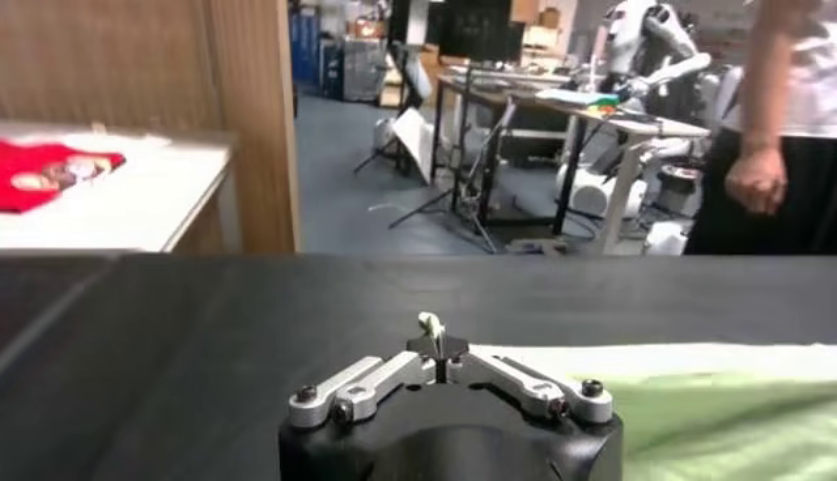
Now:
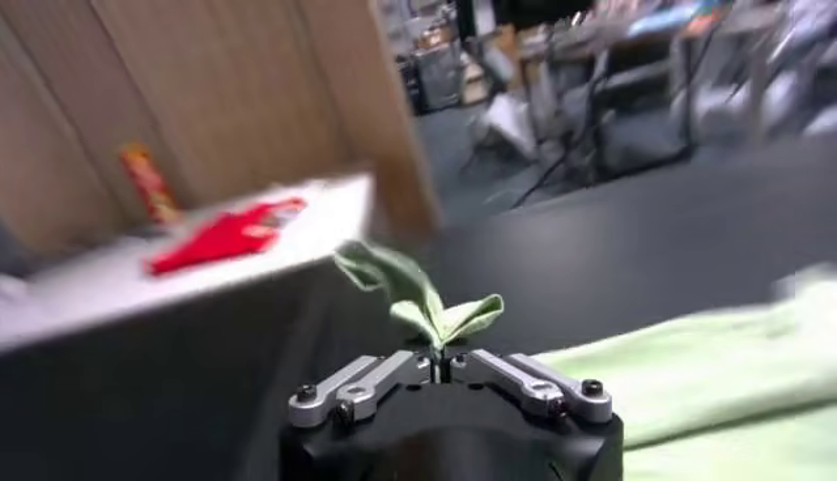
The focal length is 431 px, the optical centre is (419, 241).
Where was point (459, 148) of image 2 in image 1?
[359, 146]
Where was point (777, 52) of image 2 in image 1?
[644, 160]
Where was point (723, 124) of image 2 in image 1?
[590, 206]
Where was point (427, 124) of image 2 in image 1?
[333, 112]
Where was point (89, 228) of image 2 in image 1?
out of view
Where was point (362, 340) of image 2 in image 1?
[72, 405]
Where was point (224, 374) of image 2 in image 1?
out of view
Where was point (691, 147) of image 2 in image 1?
[562, 216]
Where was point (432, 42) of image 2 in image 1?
[363, 32]
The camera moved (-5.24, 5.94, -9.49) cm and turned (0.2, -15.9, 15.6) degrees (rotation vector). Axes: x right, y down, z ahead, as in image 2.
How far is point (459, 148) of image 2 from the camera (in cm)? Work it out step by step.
Same point in image 1: (359, 146)
Lens distortion: small
Corrected for the turn = (359, 146) rotated by (-0.2, 15.9, -15.6) degrees = (455, 152)
Shift in x = 455 - 459 = -4 px, too small to triangulate
Depth: about 404.8 cm
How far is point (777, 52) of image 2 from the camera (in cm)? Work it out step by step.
Same point in image 1: (644, 160)
Lens distortion: small
Corrected for the turn = (644, 160) rotated by (-0.2, 15.9, -15.6) degrees = (785, 57)
Shift in x = 785 - 777 = 8 px, too small to triangulate
Depth: about 167.6 cm
